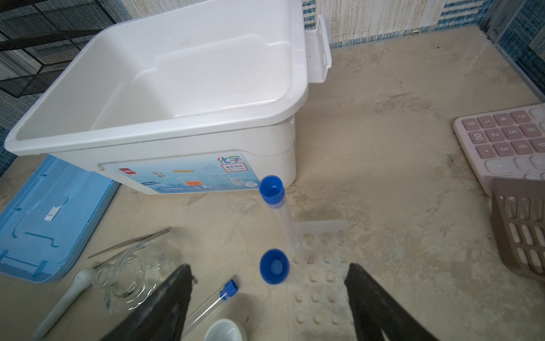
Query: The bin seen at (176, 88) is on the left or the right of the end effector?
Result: Left
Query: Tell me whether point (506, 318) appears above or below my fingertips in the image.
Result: Below
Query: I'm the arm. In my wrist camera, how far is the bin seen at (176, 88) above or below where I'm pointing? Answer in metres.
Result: Up: 0.048 m
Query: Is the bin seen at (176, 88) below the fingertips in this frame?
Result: No
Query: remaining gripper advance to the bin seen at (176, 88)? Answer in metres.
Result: 0.347 m
